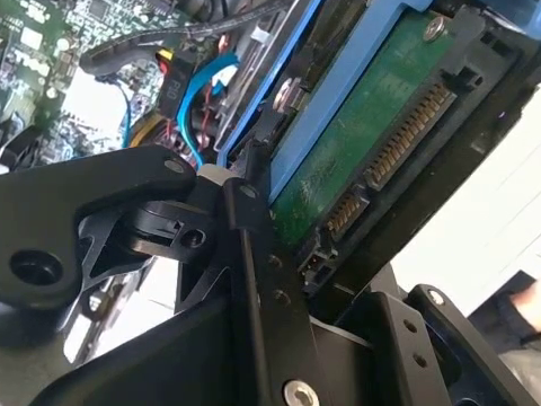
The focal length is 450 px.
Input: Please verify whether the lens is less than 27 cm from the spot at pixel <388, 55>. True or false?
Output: true
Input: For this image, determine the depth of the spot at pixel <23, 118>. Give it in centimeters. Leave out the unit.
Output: 36.2
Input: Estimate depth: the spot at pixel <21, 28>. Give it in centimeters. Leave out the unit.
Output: 32.8
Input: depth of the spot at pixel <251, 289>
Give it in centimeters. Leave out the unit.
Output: 8.2
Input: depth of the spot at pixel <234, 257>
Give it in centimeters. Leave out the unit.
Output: 9.2
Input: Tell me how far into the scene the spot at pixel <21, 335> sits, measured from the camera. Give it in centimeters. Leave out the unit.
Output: 6.6
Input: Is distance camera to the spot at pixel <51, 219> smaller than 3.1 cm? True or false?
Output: false
